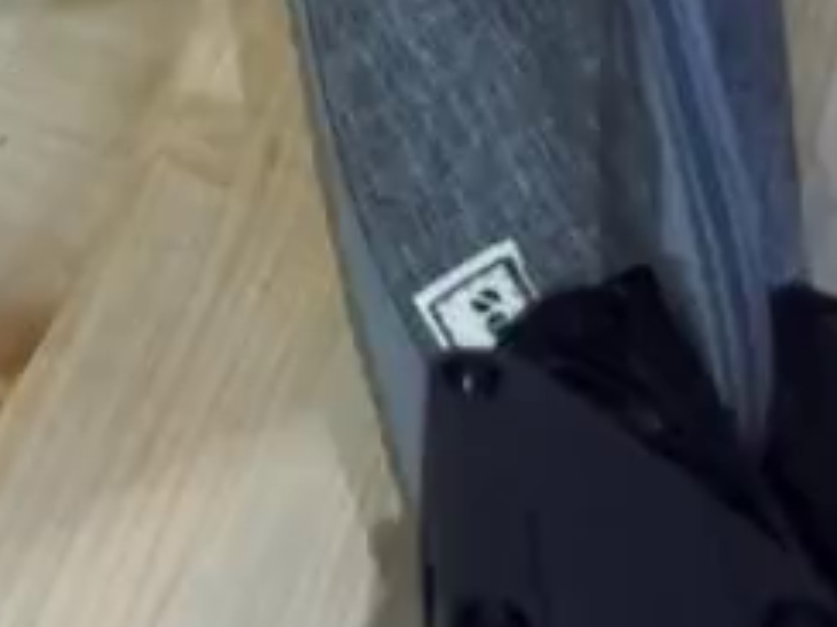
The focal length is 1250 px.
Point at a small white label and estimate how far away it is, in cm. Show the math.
Location: (481, 296)
Edges: (433, 333), (525, 274)
Apparent size = sqrt((525 - 433)^2 + (333 - 274)^2) = 109 px
True size ≈ 1.9 cm
Distance from the camera = focal length * true size / apparent size = 1250 * 1.9 / 109 = 21.8 cm
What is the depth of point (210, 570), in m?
0.233
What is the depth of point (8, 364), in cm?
24.9
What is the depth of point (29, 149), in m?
0.273
